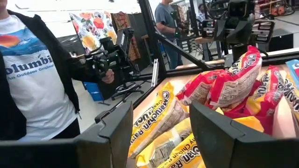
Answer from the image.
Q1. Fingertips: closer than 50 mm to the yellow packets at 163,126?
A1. No

